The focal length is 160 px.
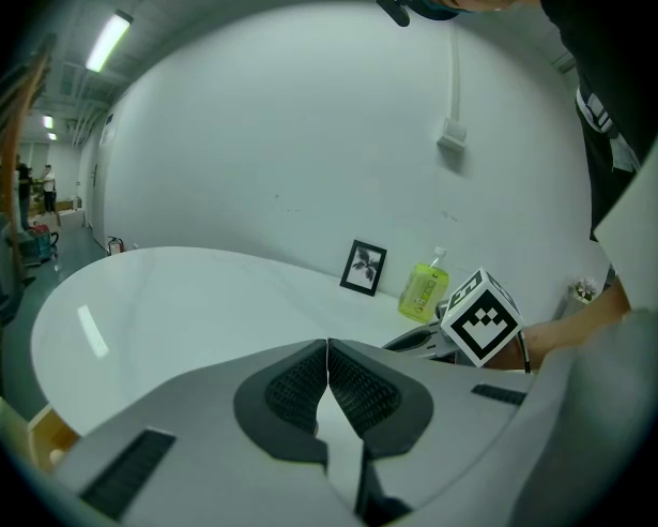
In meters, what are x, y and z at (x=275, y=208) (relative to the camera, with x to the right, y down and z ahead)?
(-0.193, -0.200, 0.552)

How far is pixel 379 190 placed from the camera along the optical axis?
484mm

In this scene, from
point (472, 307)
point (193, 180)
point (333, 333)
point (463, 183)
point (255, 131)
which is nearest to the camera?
point (472, 307)

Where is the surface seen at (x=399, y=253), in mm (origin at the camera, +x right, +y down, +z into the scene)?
(237, -34, 521)

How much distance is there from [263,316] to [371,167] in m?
0.52

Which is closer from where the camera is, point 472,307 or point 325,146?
point 472,307

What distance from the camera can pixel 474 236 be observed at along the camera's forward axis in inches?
18.08

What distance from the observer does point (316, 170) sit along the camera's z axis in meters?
0.50

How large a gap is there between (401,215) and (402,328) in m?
0.34

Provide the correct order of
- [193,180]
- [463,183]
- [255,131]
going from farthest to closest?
1. [193,180]
2. [255,131]
3. [463,183]

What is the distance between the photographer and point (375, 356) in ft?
0.27

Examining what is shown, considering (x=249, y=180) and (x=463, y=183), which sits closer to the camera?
(x=463, y=183)

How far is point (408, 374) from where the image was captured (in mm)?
63

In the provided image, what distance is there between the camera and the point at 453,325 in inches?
5.37

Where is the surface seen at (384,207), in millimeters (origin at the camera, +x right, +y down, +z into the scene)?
(181, -181, 494)

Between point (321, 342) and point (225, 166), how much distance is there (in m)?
0.76

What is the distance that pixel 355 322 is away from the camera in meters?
0.35

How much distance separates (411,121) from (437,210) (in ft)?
1.04

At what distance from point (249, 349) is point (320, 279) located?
33.8 centimetres

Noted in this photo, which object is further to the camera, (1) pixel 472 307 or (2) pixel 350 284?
(2) pixel 350 284

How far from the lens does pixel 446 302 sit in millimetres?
195

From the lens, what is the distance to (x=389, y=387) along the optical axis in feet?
0.19

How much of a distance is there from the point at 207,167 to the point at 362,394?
889 mm
